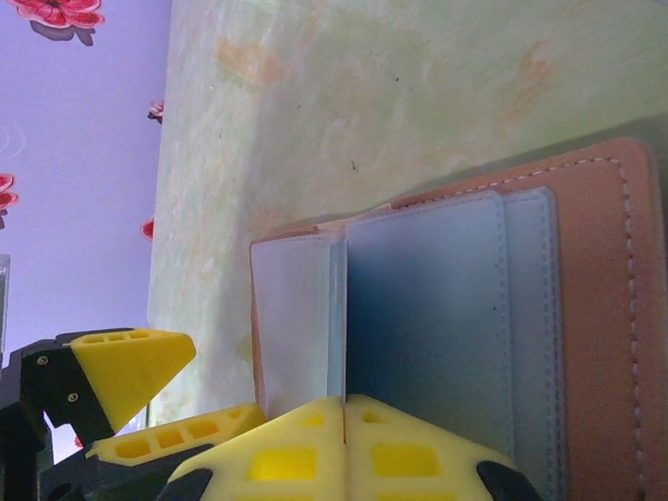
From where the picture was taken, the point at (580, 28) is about 7.7 cm away.
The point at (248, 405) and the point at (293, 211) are 8.1 cm apart.
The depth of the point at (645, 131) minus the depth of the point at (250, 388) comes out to -14.2 cm.
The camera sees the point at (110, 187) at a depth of 60.6 cm.
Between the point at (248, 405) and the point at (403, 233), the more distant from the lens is the point at (248, 405).
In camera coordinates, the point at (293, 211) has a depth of 18.1 cm.
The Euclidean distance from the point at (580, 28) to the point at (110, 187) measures 64.3 cm.
